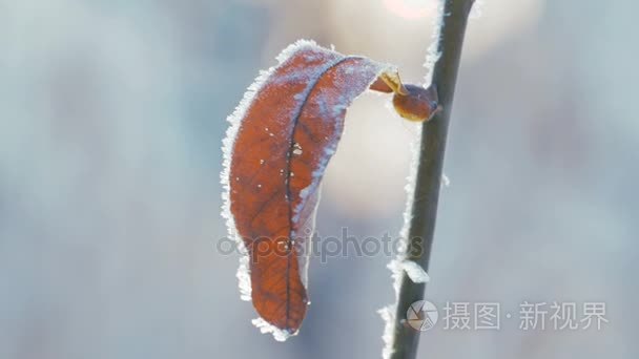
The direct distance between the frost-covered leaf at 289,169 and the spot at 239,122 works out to 1.6 cm.
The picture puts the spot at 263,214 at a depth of 17.9 cm.
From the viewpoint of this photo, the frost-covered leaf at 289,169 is 17.7 cm away.
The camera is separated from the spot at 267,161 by 18.0 cm.
